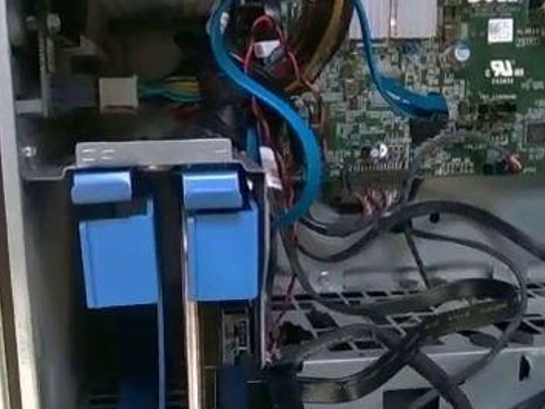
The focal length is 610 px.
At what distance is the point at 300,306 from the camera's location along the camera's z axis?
31.7cm

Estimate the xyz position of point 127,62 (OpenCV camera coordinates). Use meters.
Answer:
(-0.070, -0.069, 0.291)

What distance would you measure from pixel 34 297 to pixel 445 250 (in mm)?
250

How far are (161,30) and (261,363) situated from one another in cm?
17.4

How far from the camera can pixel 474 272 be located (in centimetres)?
35.8

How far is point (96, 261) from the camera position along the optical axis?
17.3 centimetres

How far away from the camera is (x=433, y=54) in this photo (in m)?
0.324

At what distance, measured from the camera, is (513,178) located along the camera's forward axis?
35.8cm

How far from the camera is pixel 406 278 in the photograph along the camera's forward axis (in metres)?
0.354

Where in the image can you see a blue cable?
(291, 114)

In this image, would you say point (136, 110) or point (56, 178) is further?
point (136, 110)

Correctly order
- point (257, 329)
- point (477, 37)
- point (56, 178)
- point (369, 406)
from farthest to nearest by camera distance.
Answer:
point (477, 37) → point (369, 406) → point (257, 329) → point (56, 178)

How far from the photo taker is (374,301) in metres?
0.318

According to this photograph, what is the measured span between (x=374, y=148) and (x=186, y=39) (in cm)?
10.9

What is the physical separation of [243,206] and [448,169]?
18.8 centimetres

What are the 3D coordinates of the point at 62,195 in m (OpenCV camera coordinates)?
(-0.067, -0.003, 0.189)

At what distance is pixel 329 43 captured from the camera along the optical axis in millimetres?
253

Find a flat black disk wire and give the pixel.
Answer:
(454, 320)

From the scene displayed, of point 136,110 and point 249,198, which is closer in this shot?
point 249,198
